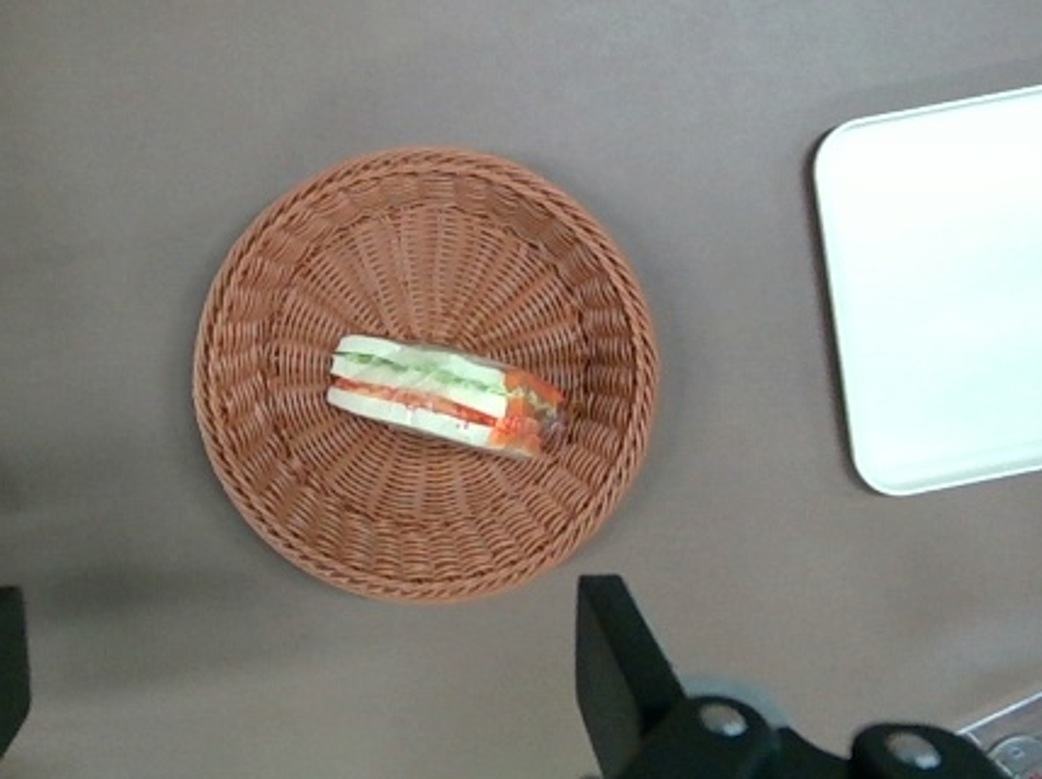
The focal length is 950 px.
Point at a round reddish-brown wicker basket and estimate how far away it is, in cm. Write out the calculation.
Pixel: (452, 248)
Endpoints: (195, 374), (657, 374)
Apparent size = 657 - 195 = 462 px
Real size: about 29.1 cm
Depth = focal length * real size / apparent size = 950 * 29.1 / 462 = 59.8 cm
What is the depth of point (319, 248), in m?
0.628
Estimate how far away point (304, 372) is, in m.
0.637
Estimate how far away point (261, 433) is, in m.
0.628
